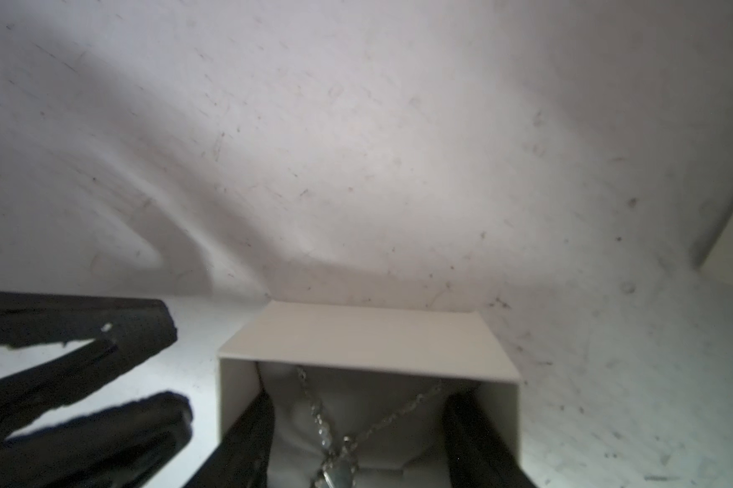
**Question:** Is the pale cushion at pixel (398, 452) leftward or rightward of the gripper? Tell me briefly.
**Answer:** The pale cushion at pixel (398, 452)? right.

